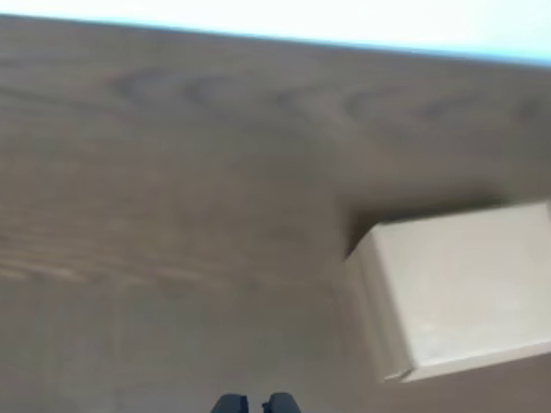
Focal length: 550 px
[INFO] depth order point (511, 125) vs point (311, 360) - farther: point (511, 125)
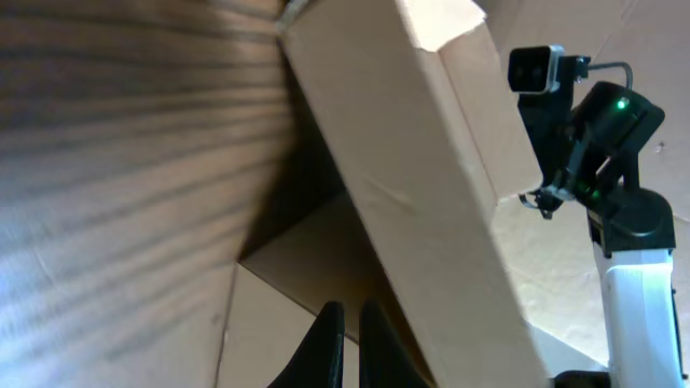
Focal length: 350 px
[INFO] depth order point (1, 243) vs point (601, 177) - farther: point (601, 177)
